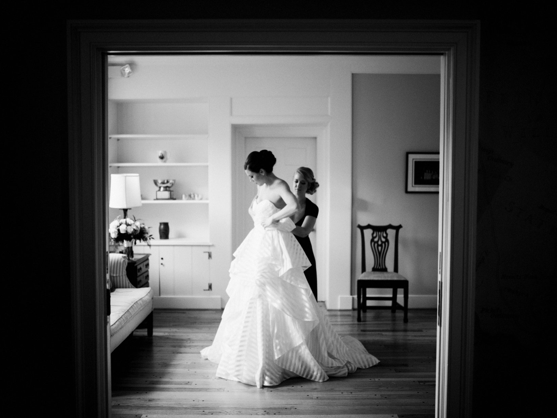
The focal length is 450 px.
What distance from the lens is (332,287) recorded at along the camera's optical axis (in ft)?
17.4

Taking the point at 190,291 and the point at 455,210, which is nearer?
the point at 455,210

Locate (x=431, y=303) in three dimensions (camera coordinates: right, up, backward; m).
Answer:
(1.81, -1.12, -5.32)

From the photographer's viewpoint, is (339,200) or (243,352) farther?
(339,200)

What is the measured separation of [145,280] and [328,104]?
2.80m

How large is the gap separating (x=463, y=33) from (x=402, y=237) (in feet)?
12.4

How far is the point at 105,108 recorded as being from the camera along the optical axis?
6.12 feet

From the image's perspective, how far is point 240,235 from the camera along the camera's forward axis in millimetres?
5639

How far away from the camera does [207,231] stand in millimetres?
5715

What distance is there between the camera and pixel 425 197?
5317 millimetres

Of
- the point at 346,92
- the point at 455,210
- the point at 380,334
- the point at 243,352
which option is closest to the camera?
the point at 455,210

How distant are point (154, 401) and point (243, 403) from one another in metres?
0.58

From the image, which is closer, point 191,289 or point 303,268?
point 303,268

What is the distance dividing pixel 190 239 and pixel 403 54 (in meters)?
4.22

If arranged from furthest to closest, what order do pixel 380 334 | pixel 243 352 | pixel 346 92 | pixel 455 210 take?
pixel 346 92
pixel 380 334
pixel 243 352
pixel 455 210

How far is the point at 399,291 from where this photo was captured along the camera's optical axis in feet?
18.2

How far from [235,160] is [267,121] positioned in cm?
63

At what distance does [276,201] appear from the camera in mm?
3451

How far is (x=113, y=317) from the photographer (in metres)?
3.24

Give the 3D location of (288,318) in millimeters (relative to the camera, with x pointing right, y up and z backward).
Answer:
(70, -772, -3199)

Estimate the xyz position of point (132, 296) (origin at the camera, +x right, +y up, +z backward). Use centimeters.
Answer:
(-123, -74, -383)

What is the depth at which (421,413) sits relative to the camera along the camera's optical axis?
8.86 ft

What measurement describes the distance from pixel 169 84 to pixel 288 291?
314 centimetres
